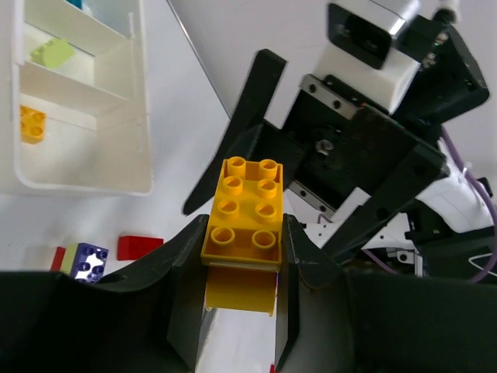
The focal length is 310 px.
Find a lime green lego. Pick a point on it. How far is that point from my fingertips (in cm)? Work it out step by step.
Where the fingertips would meet: at (236, 223), depth ≈ 14.9 cm
Lime green lego: at (56, 50), depth ≈ 33.4 cm
Ahead = object depth − fingertip depth = 33.4 − 14.9 = 18.5 cm
Right of the fingertips ≈ -20.7 cm
Down from the fingertips ≈ -17.0 cm
Total distance = √(ahead² + right² + down²) = √(18.5² + (-20.7)² + (-17.0)²) = 32.6 cm
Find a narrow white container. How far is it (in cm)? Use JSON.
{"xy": [94, 151], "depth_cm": 39.4}
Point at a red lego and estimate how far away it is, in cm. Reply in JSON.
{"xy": [133, 248], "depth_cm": 39.8}
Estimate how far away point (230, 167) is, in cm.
15.2
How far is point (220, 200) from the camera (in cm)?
13.7
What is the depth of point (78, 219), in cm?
36.2
